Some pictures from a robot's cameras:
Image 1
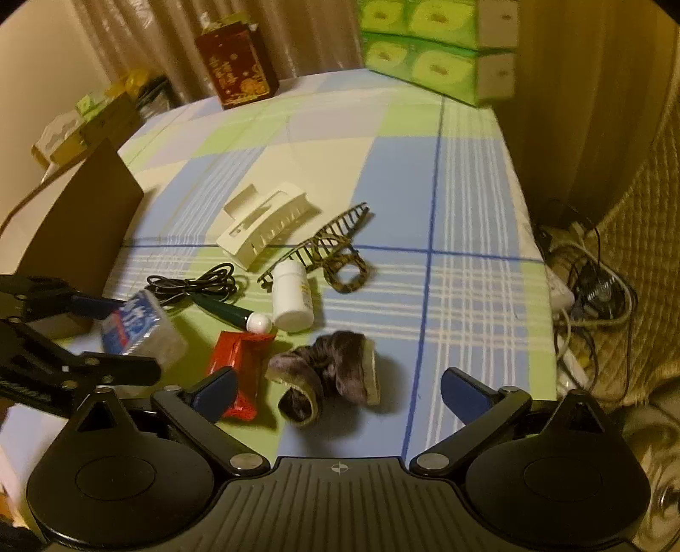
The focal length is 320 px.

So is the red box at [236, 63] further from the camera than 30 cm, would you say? yes
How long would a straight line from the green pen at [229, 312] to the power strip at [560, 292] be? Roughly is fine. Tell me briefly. Close to 52 cm.
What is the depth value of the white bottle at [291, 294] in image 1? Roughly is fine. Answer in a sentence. Its depth is about 21 cm.
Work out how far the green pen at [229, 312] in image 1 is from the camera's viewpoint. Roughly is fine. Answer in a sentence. That's 23 cm.
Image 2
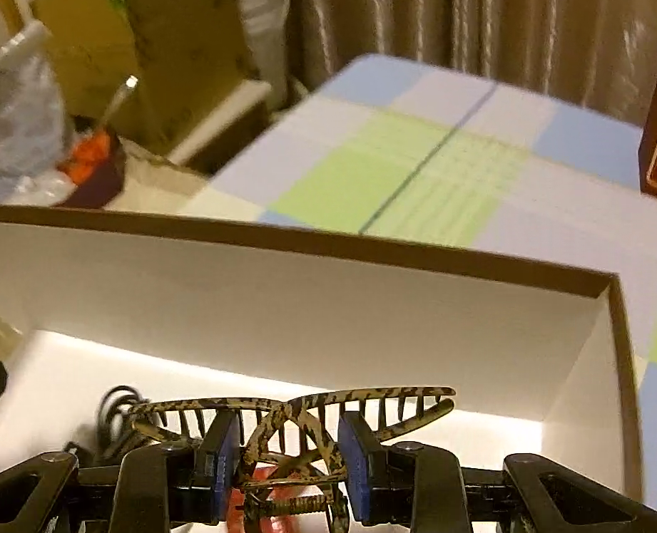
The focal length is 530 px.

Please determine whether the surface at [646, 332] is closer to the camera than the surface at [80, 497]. no
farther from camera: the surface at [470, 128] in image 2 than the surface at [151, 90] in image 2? no
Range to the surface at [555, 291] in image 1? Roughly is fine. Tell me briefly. 46 cm, roughly.
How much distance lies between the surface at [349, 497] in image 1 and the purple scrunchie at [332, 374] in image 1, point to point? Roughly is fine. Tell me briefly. Around 12 cm.
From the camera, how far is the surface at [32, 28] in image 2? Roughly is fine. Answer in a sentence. It's 77 cm away.
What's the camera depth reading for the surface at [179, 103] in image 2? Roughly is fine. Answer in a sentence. The camera is 107 cm from the surface at [179, 103] in image 2.
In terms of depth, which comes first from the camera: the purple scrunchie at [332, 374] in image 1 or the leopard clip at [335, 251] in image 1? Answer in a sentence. The purple scrunchie is closest.
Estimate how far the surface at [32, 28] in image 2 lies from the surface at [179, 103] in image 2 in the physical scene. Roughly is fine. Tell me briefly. Around 37 cm.
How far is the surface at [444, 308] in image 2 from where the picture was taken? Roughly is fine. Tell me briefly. About 22 cm from the camera.
